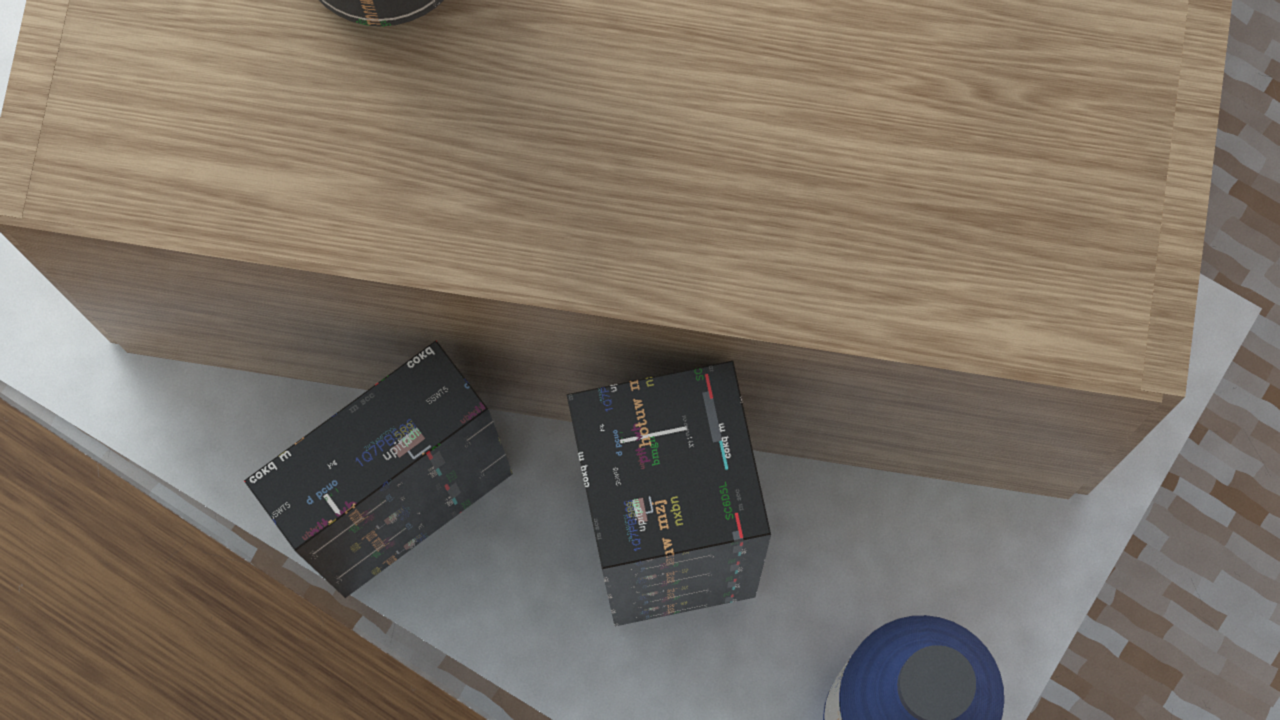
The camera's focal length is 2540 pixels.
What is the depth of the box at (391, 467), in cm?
105.2
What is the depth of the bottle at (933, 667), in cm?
105.6
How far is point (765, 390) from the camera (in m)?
1.09
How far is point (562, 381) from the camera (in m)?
1.14
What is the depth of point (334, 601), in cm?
121.9
